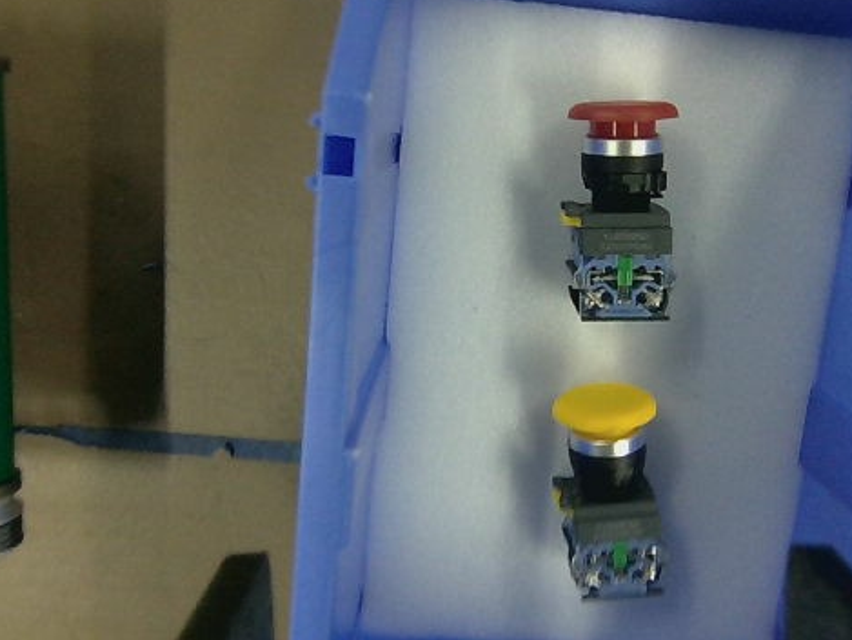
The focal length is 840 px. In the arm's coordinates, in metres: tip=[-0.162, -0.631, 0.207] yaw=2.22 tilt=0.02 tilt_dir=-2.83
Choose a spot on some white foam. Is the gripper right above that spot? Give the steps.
White foam: at (487, 337)
Spot straight below the gripper: (490, 367)
Error right in the image: about -0.001 m
Error up in the image: about 0.012 m
Image right, in the arm's axes = (cos(yaw), sin(yaw)) = (cos(2.22), sin(2.22)) = (-0.605, 0.797)
Image up, in the arm's axes = (-sin(yaw), cos(yaw)) = (-0.797, -0.605)
Move = error right * image right + error up * image up = -0.001 * (-0.605, 0.797) + 0.012 * (-0.797, -0.605) = (-0.009, -0.008) m
New position = tip + move = (-0.162, -0.631) + (-0.009, -0.008) = (-0.171, -0.639) m
Distance to move = sqrt((-0.009)^2 + (-0.008)^2) = 0.012 m
Lined up (within 0.02 m)? 0.012 < 0.02, so yes
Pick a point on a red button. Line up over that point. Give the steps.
Red button: at (616, 119)
Spot straight below the gripper: (490, 367)
Error right in the image: about 0.044 m
Error up in the image: about 0.094 m
Image right, in the arm's axes = (cos(yaw), sin(yaw)) = (cos(2.22), sin(2.22)) = (-0.605, 0.797)
Image up, in the arm's axes = (-sin(yaw), cos(yaw)) = (-0.797, -0.605)
Move = error right * image right + error up * image up = 0.044 * (-0.605, 0.797) + 0.094 * (-0.797, -0.605) = (-0.102, -0.022) m
New position = tip + move = (-0.162, -0.631) + (-0.102, -0.022) = (-0.264, -0.653) m
Distance to move = sqrt((-0.102)^2 + (-0.022)^2) = 0.104 m
Lined up before the move (within 0.02 m)? 0.104 >= 0.02, so no
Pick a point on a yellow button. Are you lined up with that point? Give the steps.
Yellow button: at (609, 410)
Spot straight below the gripper: (490, 367)
Error right in the image: about 0.043 m
Error up in the image: about -0.013 m
Image right, in the arm's axes = (cos(yaw), sin(yaw)) = (cos(2.22), sin(2.22)) = (-0.605, 0.797)
Image up, in the arm's axes = (-sin(yaw), cos(yaw)) = (-0.797, -0.605)
Move = error right * image right + error up * image up = 0.043 * (-0.605, 0.797) + (-0.013) * (-0.797, -0.605) = (-0.016, 0.042) m
New position = tip + move = (-0.162, -0.631) + (-0.016, 0.042) = (-0.178, -0.589) m
Distance to move = sqrt((-0.016)^2 + 0.042^2) = 0.045 m
Lined up (within 0.02 m)? 0.045 >= 0.02, so no
